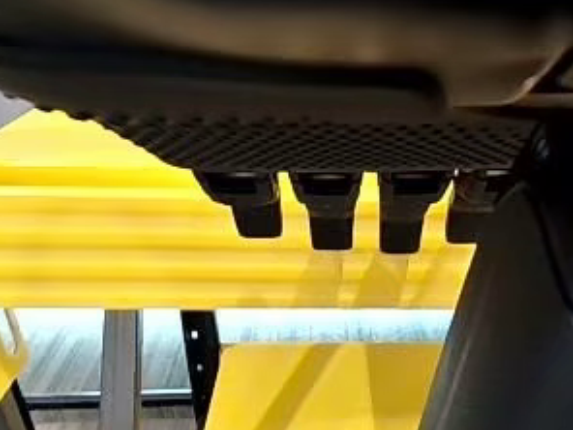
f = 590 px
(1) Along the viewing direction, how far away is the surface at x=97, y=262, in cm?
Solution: 22.9 cm
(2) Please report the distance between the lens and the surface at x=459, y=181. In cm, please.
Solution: 12.7 cm
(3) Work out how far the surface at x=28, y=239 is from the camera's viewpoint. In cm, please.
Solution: 22.8 cm
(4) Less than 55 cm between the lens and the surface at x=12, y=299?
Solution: yep
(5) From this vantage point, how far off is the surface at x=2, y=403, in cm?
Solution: 27.5 cm
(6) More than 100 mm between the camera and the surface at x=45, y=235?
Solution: yep
